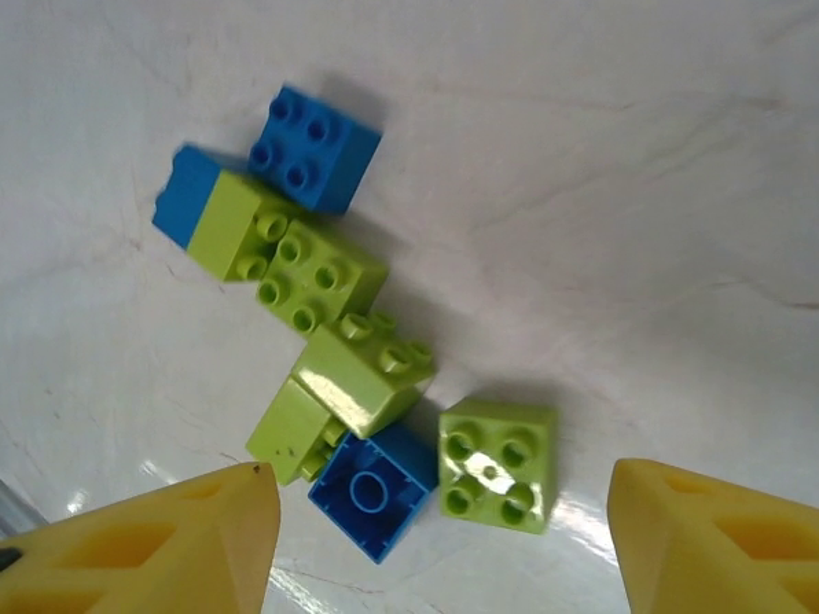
lateral correction for the upturned blue brick at (368, 493): Left.
the upturned blue brick at (368, 493) up/down from approach axis (gripper frame): Down by 6.1 cm.
the upturned blue brick at (368, 493) camera distance: 17.0 cm.
